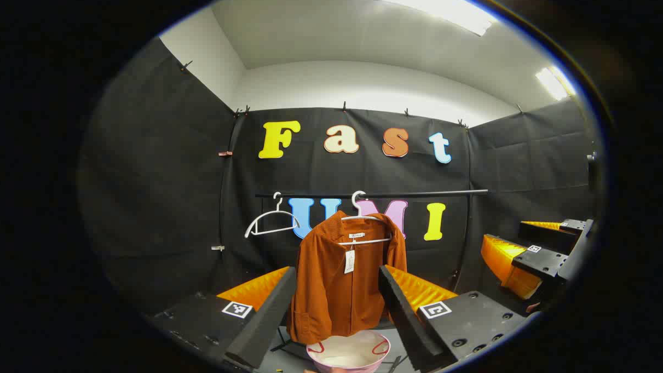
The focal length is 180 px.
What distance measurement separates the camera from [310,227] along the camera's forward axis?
1081 mm

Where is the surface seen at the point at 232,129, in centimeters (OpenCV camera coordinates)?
(-79.1, -51.2, 116.4)

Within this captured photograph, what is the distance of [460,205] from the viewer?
1077 mm

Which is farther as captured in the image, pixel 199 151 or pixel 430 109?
pixel 430 109

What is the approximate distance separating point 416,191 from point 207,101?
1611 mm

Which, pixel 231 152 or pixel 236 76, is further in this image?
pixel 236 76

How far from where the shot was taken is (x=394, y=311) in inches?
3.30

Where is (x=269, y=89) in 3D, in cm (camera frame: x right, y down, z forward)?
(-74.3, -129.8, 168.3)

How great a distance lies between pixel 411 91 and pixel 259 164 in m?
1.865

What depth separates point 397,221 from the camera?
3.508 feet

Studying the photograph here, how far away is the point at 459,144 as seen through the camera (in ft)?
3.751

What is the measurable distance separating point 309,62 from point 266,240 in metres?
2.363

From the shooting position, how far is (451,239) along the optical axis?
41.32 inches

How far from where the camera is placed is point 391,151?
3.794ft

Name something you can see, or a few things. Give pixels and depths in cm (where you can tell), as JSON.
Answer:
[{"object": "black rail", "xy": [371, 195], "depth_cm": 57.1}, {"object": "rust-orange shirt", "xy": [341, 272], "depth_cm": 54.6}, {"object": "round pink laundry hamper", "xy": [349, 354]}, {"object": "empty white hanger", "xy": [270, 220]}]

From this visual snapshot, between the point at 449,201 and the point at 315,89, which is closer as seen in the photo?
the point at 449,201

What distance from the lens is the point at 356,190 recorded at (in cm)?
113.0

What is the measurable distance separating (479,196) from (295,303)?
1.481m
